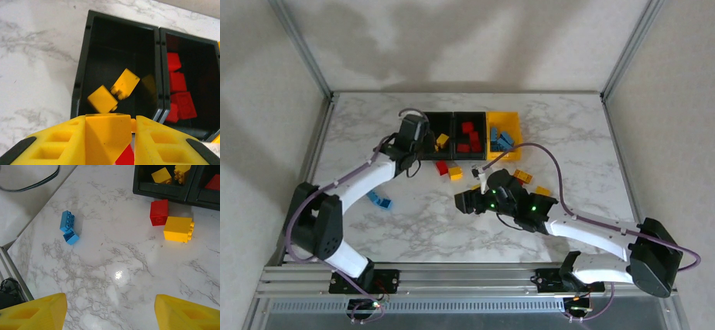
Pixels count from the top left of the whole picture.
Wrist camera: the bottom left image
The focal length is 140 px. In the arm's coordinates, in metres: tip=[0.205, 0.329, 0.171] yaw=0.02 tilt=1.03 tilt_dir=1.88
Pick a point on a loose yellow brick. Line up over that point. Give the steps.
Loose yellow brick: at (178, 229)
Going straight down, the gripper lands at: (153, 316)
Error right in the picture ~ 0.067 m
Error up in the picture ~ 0.127 m
Picture right, in the arm's axes = (cos(yaw), sin(yaw)) = (cos(0.02), sin(0.02)) = (1.000, 0.020)
Picture up, in the arm's axes = (-sin(yaw), cos(yaw)) = (-0.020, 1.000)
Move = error right * picture right + error up * picture up = 0.067 * (1.000, 0.020) + 0.127 * (-0.020, 1.000) = (0.064, 0.128) m
New position = tip + move = (0.205, 0.329) + (0.064, 0.128) = (0.269, 0.457) m
Length of the move = sqrt(0.064**2 + 0.128**2) = 0.143 m
Lined up before moving (within 0.02 m)? 0.143 >= 0.02, so no
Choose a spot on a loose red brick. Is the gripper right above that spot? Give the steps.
Loose red brick: at (159, 212)
Going straight down, the gripper lands at: (153, 316)
Error right in the picture ~ 0.044 m
Error up in the picture ~ 0.173 m
Picture right, in the arm's axes = (cos(yaw), sin(yaw)) = (cos(0.02), sin(0.02)) = (1.000, 0.020)
Picture up, in the arm's axes = (-sin(yaw), cos(yaw)) = (-0.020, 1.000)
Move = error right * picture right + error up * picture up = 0.044 * (1.000, 0.020) + 0.173 * (-0.020, 1.000) = (0.041, 0.174) m
New position = tip + move = (0.205, 0.329) + (0.041, 0.174) = (0.246, 0.503) m
Length of the move = sqrt(0.041**2 + 0.174**2) = 0.179 m
Lined up (within 0.02 m)? 0.179 >= 0.02, so no
